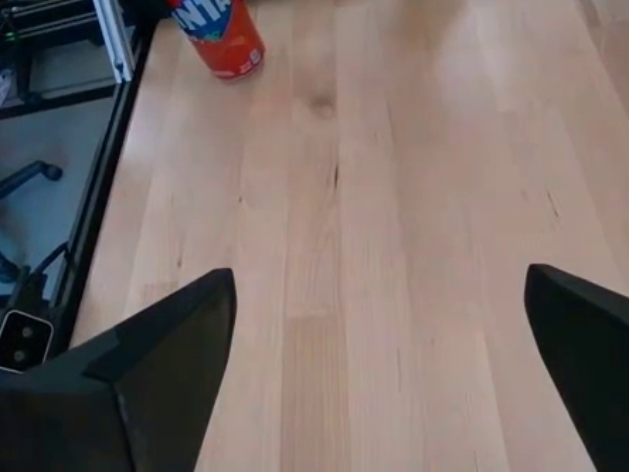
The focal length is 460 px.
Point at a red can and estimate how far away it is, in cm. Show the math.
Position in the image: (210, 10)
Endpoints: (182, 28), (242, 1)
Span in pixels = √((242 - 182)² + (28 - 1)²) = 66 px
Real span ≈ 6.1 cm
Distance = focal length · real span / span in pixels = 460 · 6.1 / 66 = 42.5 cm
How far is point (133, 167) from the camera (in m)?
0.464
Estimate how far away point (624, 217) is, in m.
0.324
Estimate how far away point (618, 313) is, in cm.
8.0
